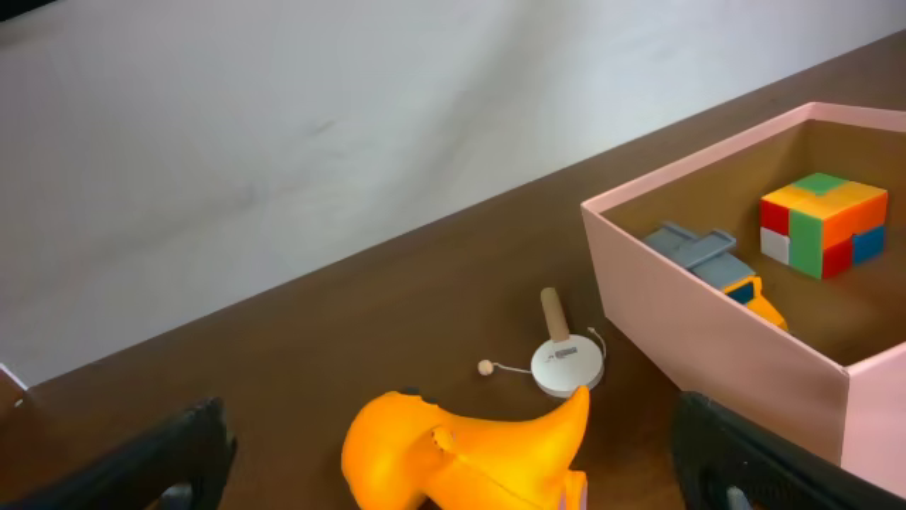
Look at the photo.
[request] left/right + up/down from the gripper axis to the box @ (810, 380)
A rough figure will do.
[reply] Right 138 millimeters, down 48 millimeters.
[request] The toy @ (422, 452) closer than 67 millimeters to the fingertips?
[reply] No.
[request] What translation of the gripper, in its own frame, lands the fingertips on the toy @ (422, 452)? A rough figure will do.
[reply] Left 16 millimeters, down 123 millimeters, forward 97 millimeters.
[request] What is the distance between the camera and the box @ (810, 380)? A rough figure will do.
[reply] Approximately 176 millimeters.
